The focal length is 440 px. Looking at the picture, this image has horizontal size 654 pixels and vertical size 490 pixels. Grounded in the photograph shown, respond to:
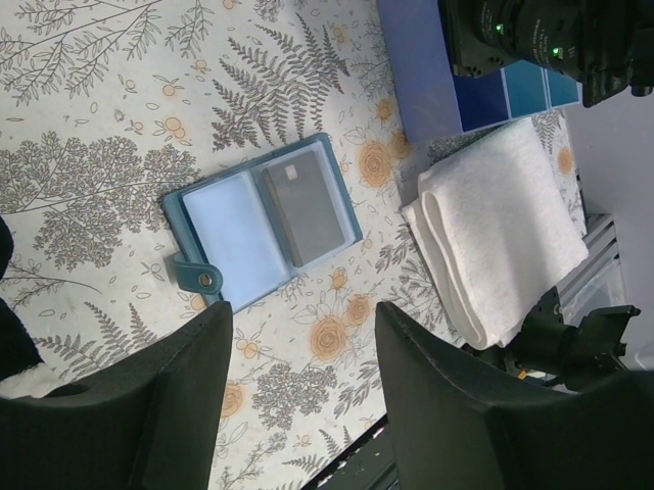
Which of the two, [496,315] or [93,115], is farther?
[496,315]

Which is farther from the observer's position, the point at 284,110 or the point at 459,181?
the point at 459,181

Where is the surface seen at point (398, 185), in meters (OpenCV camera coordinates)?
(0.071, -0.060, 0.447)

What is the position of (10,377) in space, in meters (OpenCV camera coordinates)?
(-0.146, 0.061, 0.195)

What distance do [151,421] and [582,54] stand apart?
29.2 cm

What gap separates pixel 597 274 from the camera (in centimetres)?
70.3

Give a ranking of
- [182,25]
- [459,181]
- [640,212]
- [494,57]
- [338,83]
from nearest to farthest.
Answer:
[182,25], [494,57], [338,83], [459,181], [640,212]

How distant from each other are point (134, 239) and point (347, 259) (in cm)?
19.0

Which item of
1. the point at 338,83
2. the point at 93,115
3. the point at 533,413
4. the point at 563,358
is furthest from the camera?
the point at 563,358

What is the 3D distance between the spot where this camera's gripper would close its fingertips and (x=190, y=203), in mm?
194

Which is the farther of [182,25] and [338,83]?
[338,83]

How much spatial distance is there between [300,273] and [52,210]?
187mm

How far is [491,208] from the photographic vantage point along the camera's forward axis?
465 mm

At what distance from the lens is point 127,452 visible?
0.203 feet

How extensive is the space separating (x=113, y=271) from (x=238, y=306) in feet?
0.306

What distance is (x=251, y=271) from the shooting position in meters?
0.343

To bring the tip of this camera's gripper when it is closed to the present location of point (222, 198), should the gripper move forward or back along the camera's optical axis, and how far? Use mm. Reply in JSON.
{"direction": "forward", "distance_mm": 181}

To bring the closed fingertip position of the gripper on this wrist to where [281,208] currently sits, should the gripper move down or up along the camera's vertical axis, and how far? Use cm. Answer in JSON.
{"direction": "up", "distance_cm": 5.0}

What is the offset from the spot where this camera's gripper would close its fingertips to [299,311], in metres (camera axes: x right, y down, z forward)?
(-0.017, 0.038, 0.233)

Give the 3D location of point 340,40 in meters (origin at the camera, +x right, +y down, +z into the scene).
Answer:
(0.012, -0.187, 0.402)

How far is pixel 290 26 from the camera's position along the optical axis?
37.1 centimetres

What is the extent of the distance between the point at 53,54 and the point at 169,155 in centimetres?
9.2

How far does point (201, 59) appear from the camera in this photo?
1.072ft

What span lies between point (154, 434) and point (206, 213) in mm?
261

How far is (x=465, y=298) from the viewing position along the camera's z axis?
0.457 m

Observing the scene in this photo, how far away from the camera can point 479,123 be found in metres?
0.415

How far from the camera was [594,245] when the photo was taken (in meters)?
0.698
